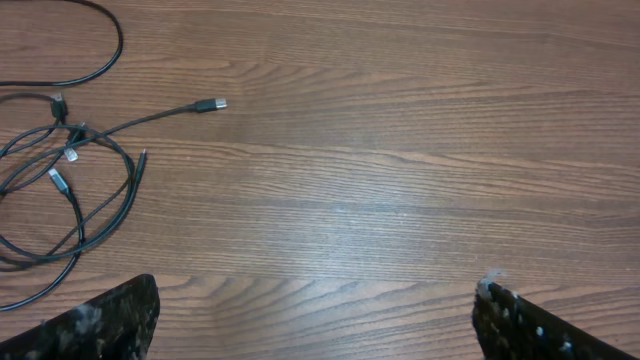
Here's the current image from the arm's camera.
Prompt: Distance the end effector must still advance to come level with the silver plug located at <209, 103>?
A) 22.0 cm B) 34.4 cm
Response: B) 34.4 cm

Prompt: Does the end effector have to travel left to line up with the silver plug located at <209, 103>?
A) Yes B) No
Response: A) Yes

